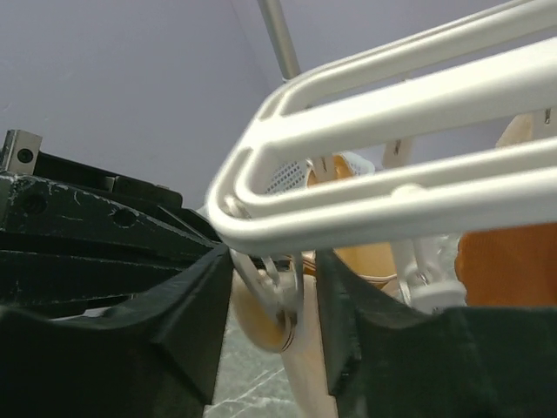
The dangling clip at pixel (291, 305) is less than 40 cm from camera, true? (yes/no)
Yes.
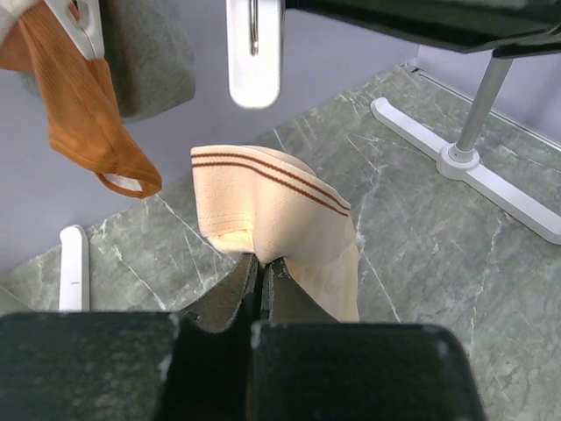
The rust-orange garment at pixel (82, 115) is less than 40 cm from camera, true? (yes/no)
Yes.
